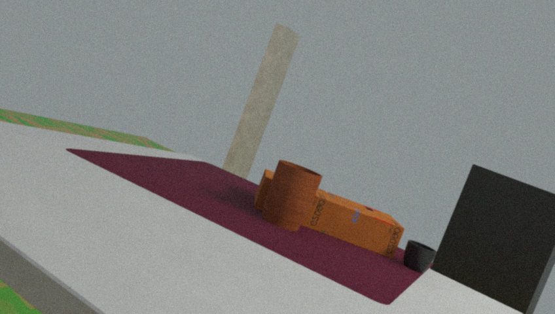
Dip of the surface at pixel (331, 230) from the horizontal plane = 90°
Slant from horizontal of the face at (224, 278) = 0°
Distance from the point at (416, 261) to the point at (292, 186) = 24.0 cm
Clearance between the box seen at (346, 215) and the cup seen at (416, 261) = 1.3 cm
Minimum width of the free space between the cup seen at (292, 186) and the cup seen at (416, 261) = 17.6 cm
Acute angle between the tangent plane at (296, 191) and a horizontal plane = 88°
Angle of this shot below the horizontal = 5°
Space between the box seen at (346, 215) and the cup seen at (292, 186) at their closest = 1.1 cm
